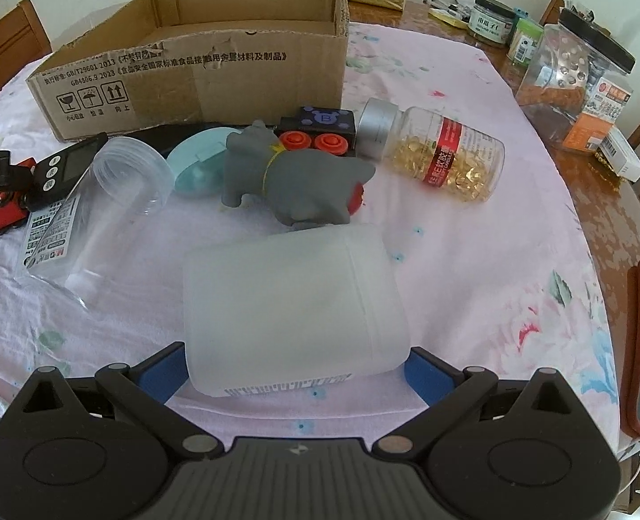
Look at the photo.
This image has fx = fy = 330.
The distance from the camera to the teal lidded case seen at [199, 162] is 17.9 cm.
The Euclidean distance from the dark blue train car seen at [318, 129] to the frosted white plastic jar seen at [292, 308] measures 11.9 cm.
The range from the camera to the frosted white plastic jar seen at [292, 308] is 12.2 cm.
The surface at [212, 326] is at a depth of 11.4 cm.
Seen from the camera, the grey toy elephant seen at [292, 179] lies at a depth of 15.4 cm.
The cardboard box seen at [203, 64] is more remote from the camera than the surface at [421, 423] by 11.3 cm.
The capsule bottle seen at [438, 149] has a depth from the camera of 18.0 cm.
